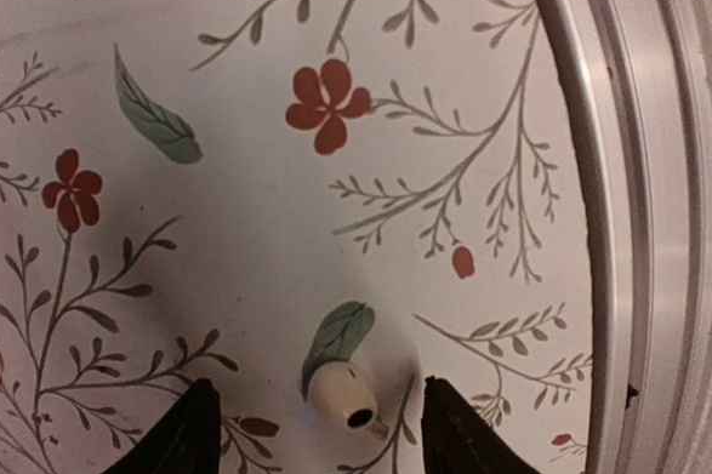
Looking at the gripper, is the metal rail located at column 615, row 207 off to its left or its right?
Right
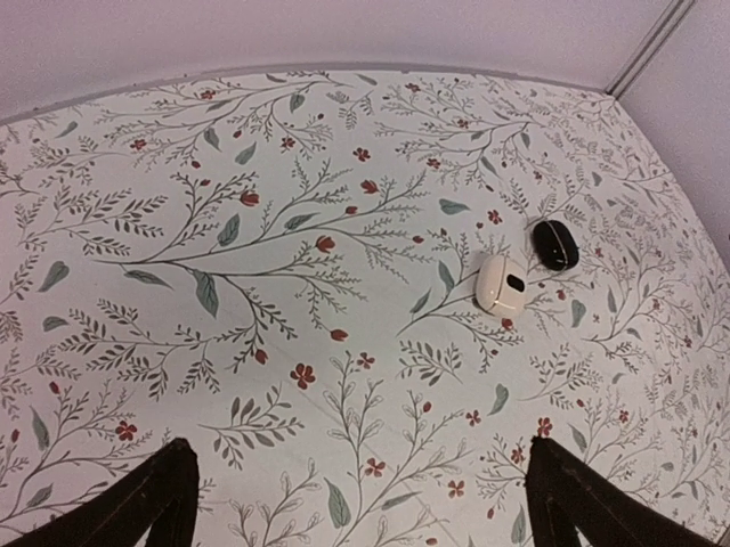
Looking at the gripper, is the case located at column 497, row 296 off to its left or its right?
Right
